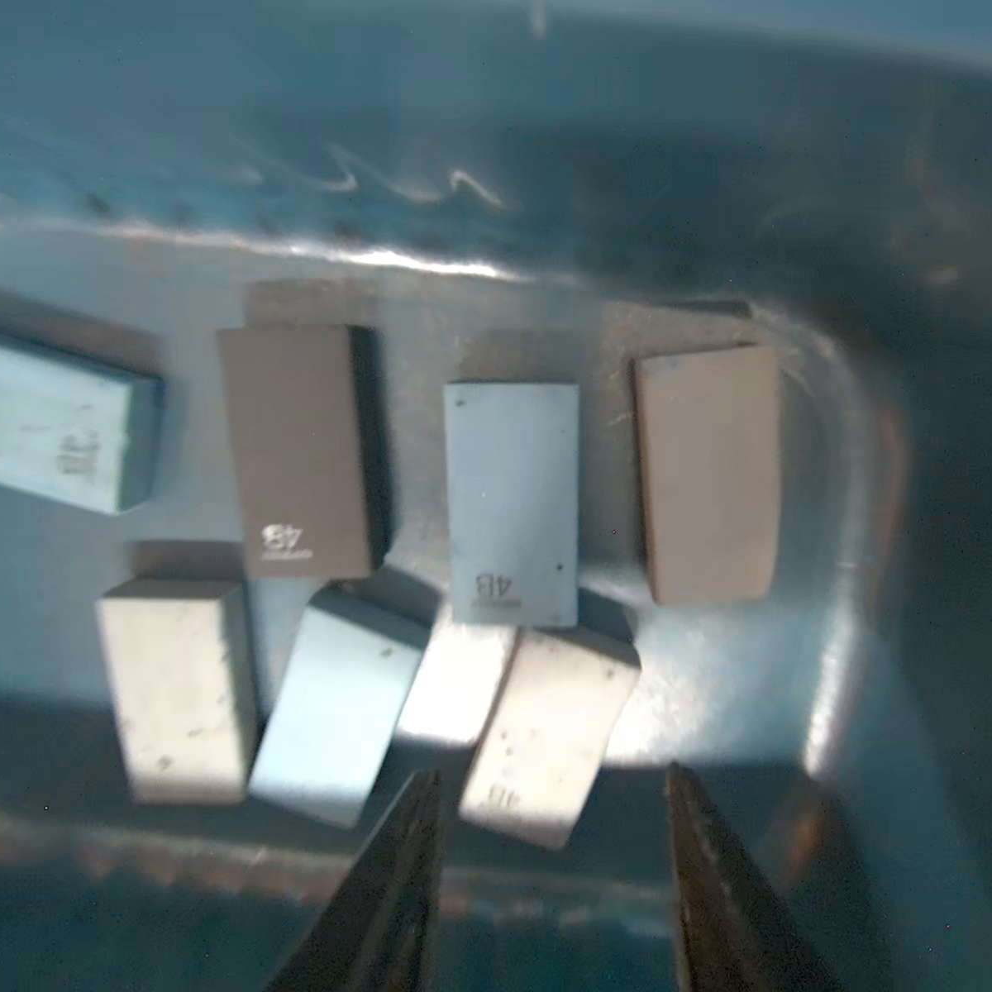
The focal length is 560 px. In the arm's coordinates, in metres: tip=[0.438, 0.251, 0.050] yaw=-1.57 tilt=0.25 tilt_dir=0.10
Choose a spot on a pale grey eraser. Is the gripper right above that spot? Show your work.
Pale grey eraser: at (545, 738)
Where the gripper would land: (562, 729)
Offset right in the picture ≈ -0.004 m
Offset up in the picture ≈ -0.002 m
Picture right, in the arm's axes = (cos(yaw), sin(yaw)) = (cos(-1.57), sin(-1.57)) = (0.001, -1.000)
Picture up, in the arm's axes = (-sin(yaw), cos(yaw)) = (1.000, 0.001)
Move = offset right × picture right + offset up × picture up = -0.004 × (0.001, -1.000) + (-0.002) × (1.000, 0.001) = (-0.002, 0.004) m
Target = tip + move = (0.438, 0.251) + (-0.002, 0.004) = (0.436, 0.255) m
Distance to move = √((-0.002)² + 0.004²) = 0.004 m
Lined up (within 0.02 m)? 0.004 < 0.02, so yes
